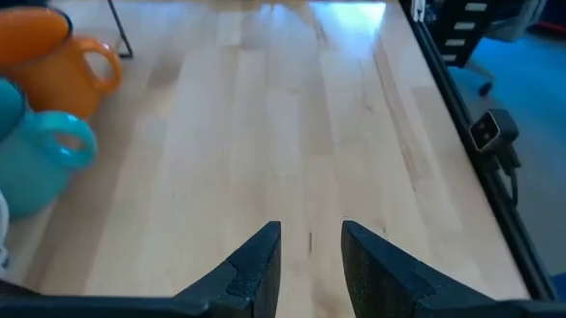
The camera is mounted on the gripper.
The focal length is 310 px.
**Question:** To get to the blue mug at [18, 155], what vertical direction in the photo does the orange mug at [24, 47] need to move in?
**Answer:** Down.

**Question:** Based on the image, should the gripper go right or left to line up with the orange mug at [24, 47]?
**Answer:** Left.

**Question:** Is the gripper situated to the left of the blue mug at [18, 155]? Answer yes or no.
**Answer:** No.

